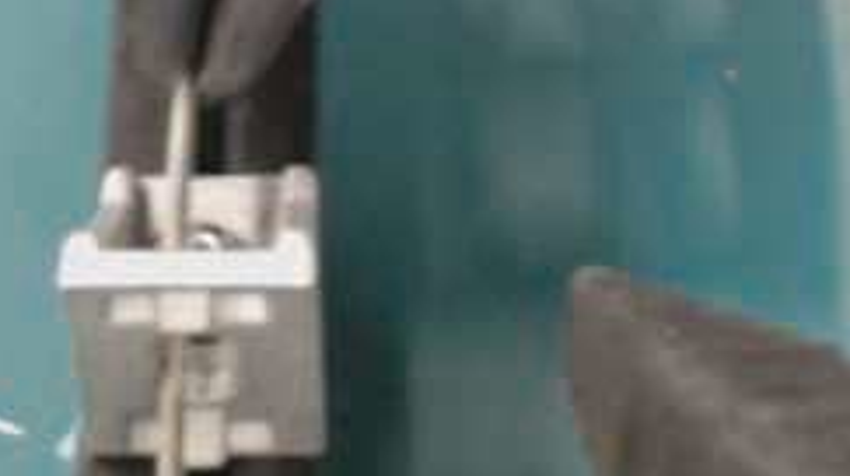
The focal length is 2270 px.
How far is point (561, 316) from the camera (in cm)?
23.9
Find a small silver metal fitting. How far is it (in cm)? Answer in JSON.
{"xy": [232, 295], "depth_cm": 16.8}
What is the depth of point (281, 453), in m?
0.187
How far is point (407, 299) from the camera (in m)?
0.240
